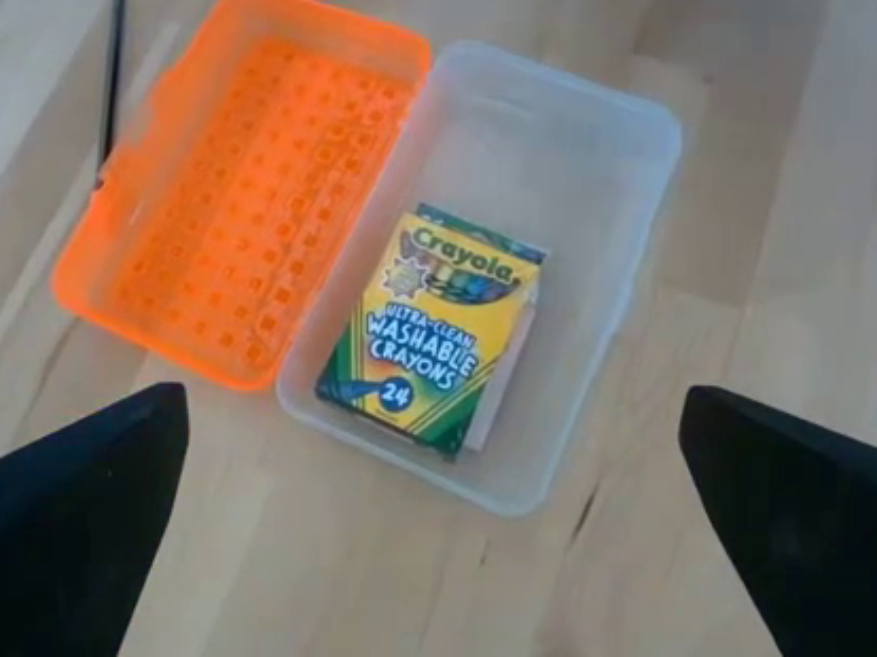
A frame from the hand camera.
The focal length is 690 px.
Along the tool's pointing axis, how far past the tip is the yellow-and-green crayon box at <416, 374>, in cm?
18.5
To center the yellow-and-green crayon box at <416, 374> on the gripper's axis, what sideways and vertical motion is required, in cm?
1.1 right, 7.9 down
